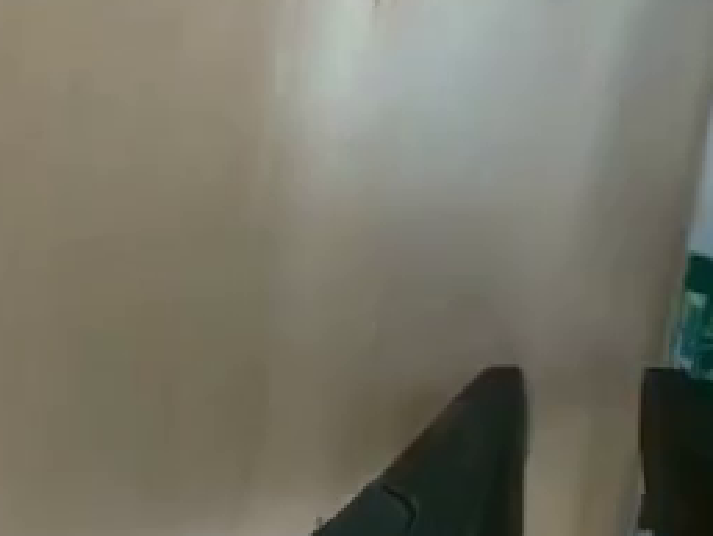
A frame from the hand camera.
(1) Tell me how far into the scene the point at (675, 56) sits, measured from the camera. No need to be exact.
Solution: Estimated at 10 cm.
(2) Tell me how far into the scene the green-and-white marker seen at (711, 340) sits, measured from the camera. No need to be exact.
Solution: Estimated at 10 cm.
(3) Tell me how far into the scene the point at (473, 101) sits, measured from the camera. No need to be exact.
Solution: Estimated at 10 cm.
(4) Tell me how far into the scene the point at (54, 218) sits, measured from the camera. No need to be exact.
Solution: Estimated at 9 cm.
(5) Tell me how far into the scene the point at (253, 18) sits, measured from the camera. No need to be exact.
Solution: Estimated at 9 cm.
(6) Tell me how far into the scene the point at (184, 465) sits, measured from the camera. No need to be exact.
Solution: Estimated at 10 cm.
